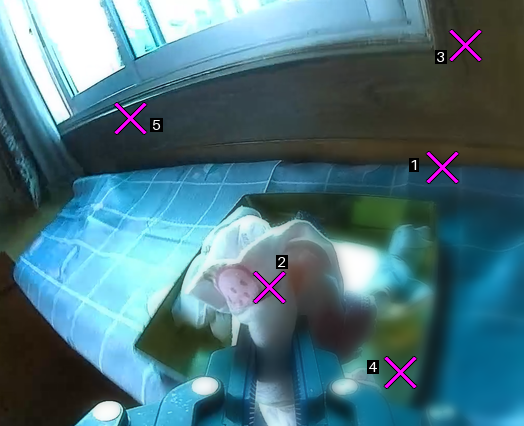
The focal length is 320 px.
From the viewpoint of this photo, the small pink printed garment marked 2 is 103 mm away.
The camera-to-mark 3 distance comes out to 326 mm.
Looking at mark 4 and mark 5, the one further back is mark 5.
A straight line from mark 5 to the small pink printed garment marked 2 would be 824 mm long.
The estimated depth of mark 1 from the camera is 459 mm.
